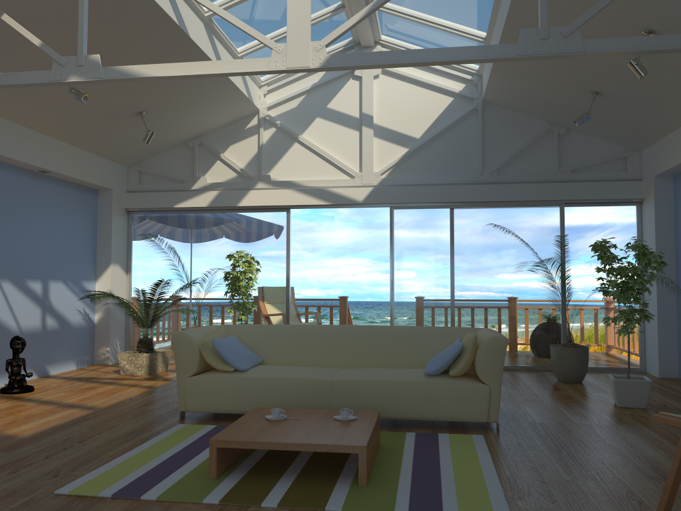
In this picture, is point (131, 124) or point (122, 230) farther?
point (122, 230)

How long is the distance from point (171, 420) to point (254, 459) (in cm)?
125

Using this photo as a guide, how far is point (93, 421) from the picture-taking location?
14.1 ft

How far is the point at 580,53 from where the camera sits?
3.16 meters

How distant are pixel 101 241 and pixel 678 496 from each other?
6.68m

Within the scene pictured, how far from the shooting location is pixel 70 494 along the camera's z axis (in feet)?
9.09

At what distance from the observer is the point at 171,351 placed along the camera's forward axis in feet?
25.1

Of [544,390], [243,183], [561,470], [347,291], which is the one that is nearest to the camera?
[561,470]

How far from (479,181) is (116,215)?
180 inches

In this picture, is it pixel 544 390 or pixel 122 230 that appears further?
pixel 122 230

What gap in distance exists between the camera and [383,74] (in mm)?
7418

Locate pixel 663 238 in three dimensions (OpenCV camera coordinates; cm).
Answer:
(353, -19, 646)

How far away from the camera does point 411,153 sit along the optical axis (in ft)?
24.0

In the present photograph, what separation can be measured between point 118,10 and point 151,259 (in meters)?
3.78

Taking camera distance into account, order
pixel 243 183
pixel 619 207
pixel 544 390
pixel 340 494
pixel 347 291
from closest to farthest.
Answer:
pixel 340 494, pixel 544 390, pixel 619 207, pixel 243 183, pixel 347 291

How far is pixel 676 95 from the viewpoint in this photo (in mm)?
5190

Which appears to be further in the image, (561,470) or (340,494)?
(561,470)

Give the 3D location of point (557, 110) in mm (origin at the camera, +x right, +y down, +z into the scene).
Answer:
(2429, -1618, 6598)

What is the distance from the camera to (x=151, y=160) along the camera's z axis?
7.82 meters

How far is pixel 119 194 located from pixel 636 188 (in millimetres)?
6317

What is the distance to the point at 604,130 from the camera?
21.9 feet

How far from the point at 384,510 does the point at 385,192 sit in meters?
5.05

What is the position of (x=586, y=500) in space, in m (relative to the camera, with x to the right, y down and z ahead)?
(1.14, 1.13, 2.73)
